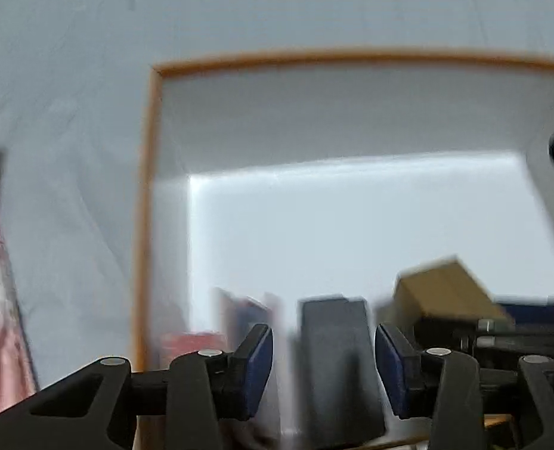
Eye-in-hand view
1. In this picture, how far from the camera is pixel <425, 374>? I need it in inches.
Maybe 3.9 inches.
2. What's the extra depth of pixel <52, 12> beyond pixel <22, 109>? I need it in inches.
Around 3.4 inches deeper.
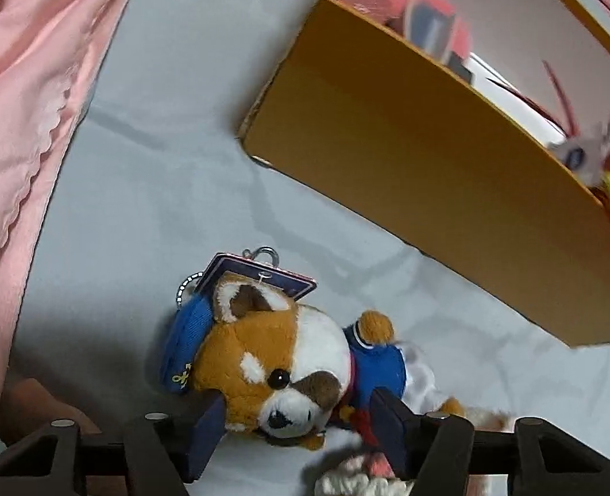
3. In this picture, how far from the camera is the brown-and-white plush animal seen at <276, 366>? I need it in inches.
Maybe 5.4 inches.
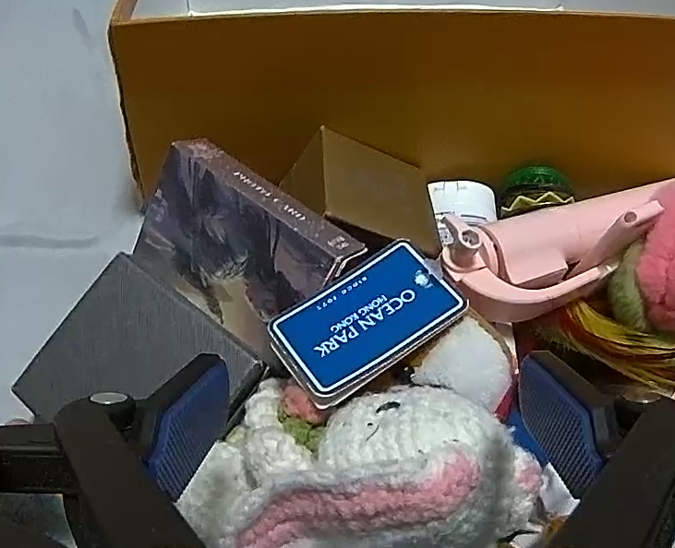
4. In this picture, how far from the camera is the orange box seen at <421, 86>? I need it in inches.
Maybe 11.4 inches.
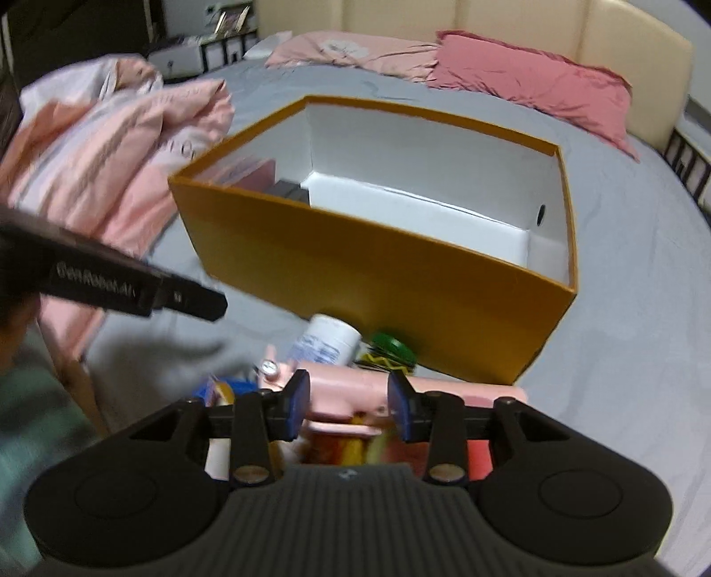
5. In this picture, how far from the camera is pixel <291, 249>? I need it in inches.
Maybe 8.4 inches.
